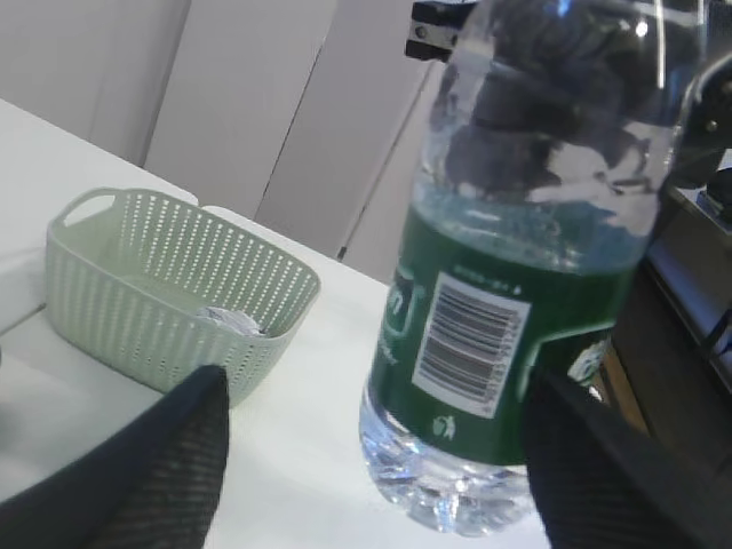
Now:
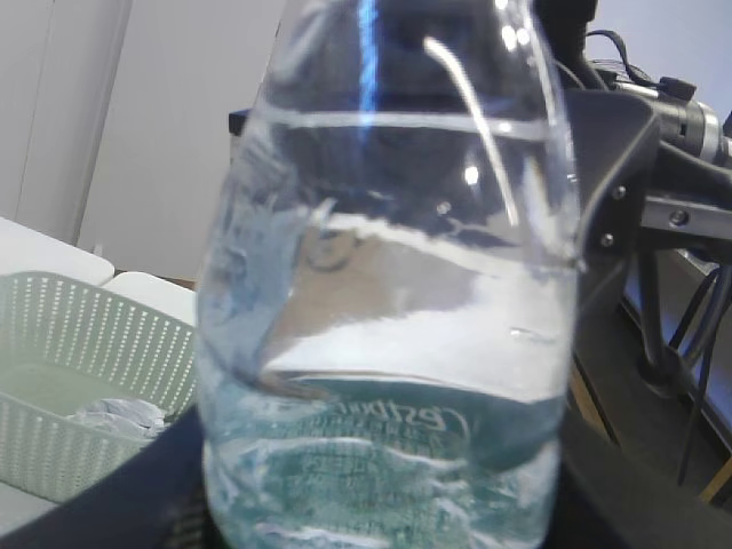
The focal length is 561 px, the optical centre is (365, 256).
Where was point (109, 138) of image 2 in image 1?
[173, 88]
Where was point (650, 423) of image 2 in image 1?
[684, 411]
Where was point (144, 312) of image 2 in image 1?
[241, 235]
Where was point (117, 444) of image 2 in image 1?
[232, 338]
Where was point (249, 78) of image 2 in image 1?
[313, 34]
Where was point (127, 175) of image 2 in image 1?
[188, 126]
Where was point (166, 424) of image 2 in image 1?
[262, 334]
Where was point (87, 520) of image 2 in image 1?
on the gripper
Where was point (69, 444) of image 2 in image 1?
[187, 337]
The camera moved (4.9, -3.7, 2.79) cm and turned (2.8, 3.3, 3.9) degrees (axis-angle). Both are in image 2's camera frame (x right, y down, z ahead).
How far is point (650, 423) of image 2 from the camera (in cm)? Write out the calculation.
In image 1: (684, 411)
Lens distortion: small
Without the rotation = (684, 411) rotated by (-2.8, -3.3, -3.9) degrees = (657, 415)
Disparity in y = 415 - 423 = -8 px, too small to triangulate
Depth by eye ≈ 286.3 cm
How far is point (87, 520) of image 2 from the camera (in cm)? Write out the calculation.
In image 1: it moves with the camera, so can't triangulate
Depth by eye ≈ 6.6 cm
